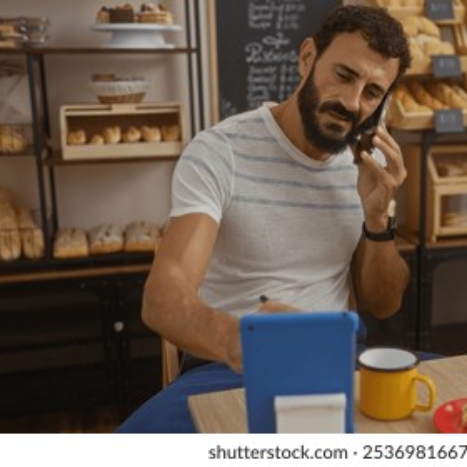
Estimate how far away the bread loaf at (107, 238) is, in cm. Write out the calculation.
Edge pixels: (87, 238), (124, 238)
Physical size ≈ 11.8 cm
Size in pixels = 124 - 87 = 37 px
Focal length ≈ 750 px
Distance from the camera = focal length · physical size / size in pixels = 750 · 11.8 / 37 = 239.2 cm
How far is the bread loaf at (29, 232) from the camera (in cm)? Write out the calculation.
Edge pixels: (27, 207), (35, 259)
Physical size ≈ 16.7 cm
Size in pixels = √((35 - 27)² + (259 - 207)²) = 53 px
Distance from the camera = focal length · physical size / size in pixels = 750 · 16.7 / 53 = 236.3 cm
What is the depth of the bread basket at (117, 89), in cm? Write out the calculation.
Edge pixels: (91, 87), (149, 87)
Physical size ≈ 18.3 cm
Size in pixels = 149 - 91 = 58 px
Distance from the camera = focal length · physical size / size in pixels = 750 · 18.3 / 58 = 236.6 cm
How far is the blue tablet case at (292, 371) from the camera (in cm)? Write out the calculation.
Edge pixels: (283, 313), (283, 431)
Physical size ≈ 11.3 cm
Size in pixels = 431 - 313 = 118 px
Distance from the camera = focal length · physical size / size in pixels = 750 · 11.3 / 118 = 71.8 cm
